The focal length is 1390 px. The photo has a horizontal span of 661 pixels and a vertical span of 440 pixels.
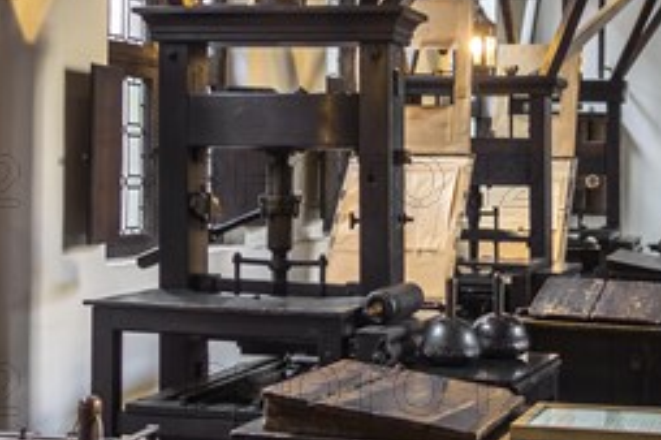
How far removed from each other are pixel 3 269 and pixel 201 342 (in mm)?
900

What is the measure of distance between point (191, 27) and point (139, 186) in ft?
6.13

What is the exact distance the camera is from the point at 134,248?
21.1 ft

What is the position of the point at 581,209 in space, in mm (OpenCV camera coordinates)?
(2059, -86, 11316)

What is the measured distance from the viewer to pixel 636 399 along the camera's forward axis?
16.9ft

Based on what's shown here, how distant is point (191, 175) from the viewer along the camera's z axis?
4.95 m

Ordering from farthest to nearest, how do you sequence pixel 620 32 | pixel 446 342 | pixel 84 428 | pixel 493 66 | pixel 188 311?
pixel 620 32, pixel 493 66, pixel 188 311, pixel 446 342, pixel 84 428

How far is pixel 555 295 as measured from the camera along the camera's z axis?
5.28 meters

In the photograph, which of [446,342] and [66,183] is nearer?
[446,342]

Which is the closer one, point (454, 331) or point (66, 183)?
point (454, 331)

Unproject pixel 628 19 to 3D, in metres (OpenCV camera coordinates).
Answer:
(2.58, -1.74, 11.96)

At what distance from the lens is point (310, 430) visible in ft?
9.58

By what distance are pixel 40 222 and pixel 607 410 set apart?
2.95 m

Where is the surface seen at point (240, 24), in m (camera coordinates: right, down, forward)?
(-0.30, -0.67, 4.83)

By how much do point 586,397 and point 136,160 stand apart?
2.59 metres

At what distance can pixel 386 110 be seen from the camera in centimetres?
472

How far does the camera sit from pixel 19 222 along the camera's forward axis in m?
5.35

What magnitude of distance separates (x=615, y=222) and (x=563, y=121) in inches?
77.6

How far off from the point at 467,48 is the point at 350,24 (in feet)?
7.33

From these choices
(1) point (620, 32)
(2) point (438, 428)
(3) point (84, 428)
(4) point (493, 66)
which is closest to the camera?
(3) point (84, 428)

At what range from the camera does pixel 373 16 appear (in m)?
4.72

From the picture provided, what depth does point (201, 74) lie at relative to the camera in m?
4.99

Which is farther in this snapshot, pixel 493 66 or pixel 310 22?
pixel 493 66
